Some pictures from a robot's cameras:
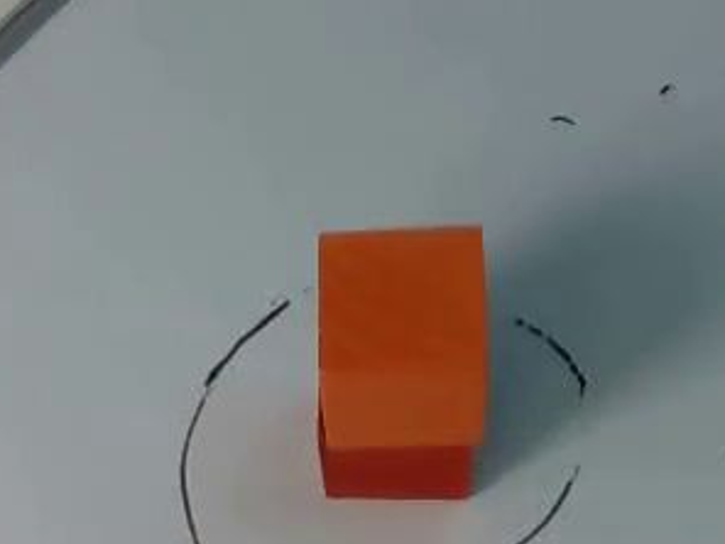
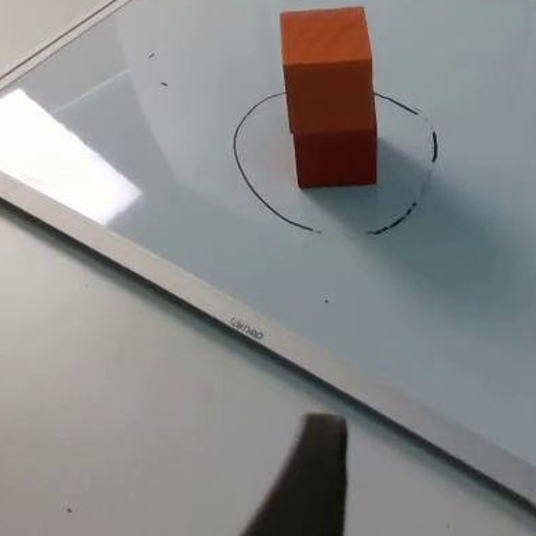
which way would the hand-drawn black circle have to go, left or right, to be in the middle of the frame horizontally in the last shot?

Left

